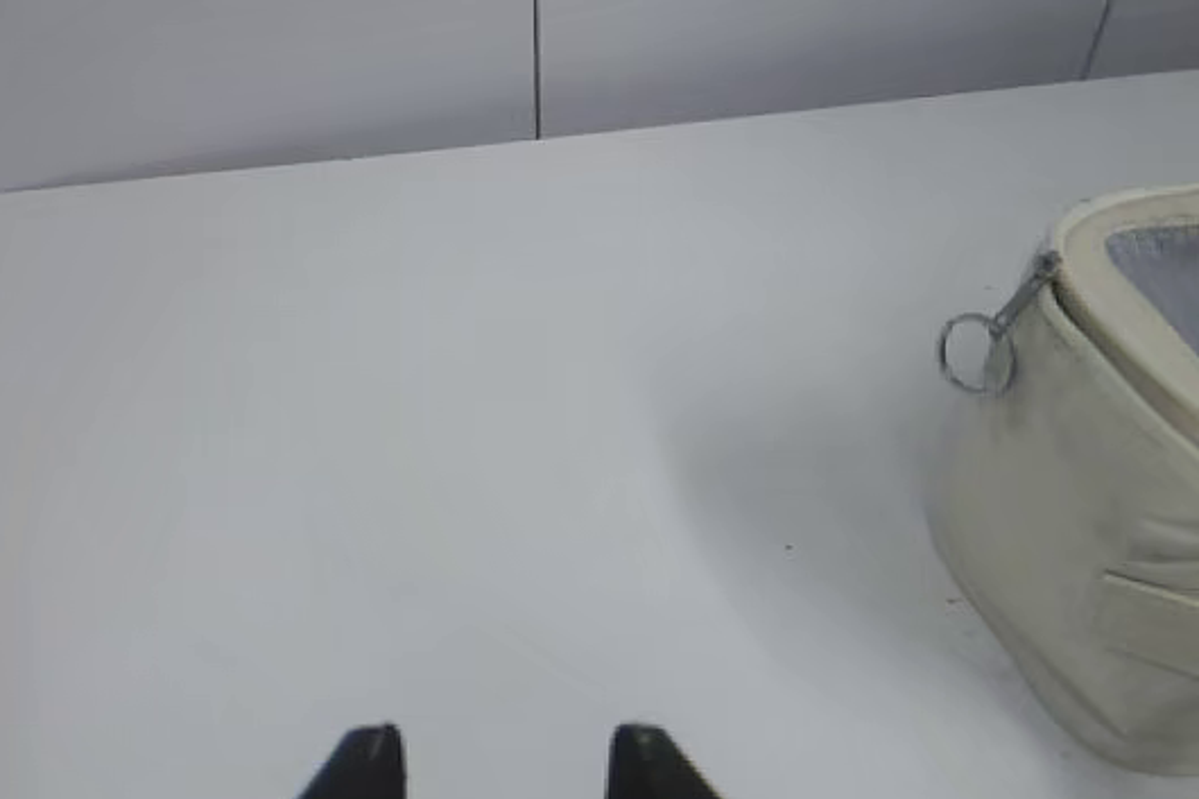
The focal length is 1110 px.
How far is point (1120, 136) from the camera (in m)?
0.66
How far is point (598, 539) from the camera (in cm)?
46.7
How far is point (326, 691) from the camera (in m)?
0.42
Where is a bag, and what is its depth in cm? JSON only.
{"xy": [1087, 521], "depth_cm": 35.0}
